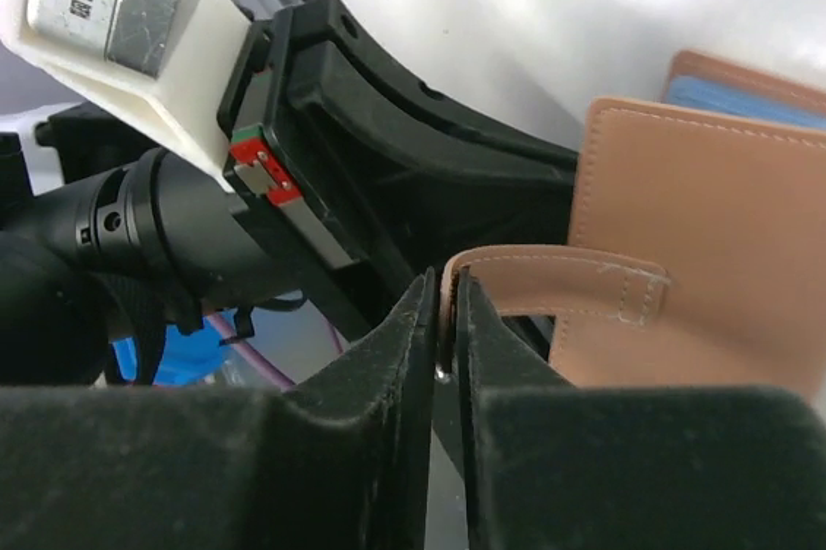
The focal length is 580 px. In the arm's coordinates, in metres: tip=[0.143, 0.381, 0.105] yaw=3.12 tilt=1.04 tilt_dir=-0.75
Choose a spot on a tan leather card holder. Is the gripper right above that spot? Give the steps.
Tan leather card holder: pixel (733, 234)
Going straight down, the gripper lands at: (655, 225)
Gap right in the image ≈ 0.048 m
Gap up in the image ≈ 0.015 m
Image right, in the arm's axes = (cos(yaw), sin(yaw)) = (cos(3.12), sin(3.12)) = (-1.000, 0.022)
Image up, in the arm's axes = (-sin(yaw), cos(yaw)) = (-0.022, -1.000)
Move = gap right × image right + gap up × image up = 0.048 × (-1.000, 0.022) + 0.015 × (-0.022, -1.000) = (-0.048, -0.014) m
New position = tip + move = (0.143, 0.381) + (-0.048, -0.014) = (0.095, 0.367) m
Length of the move = √((-0.048)² + (-0.014)²) = 0.050 m
Lined up (within 0.02 m)? 0.050 ≥ 0.02, so no
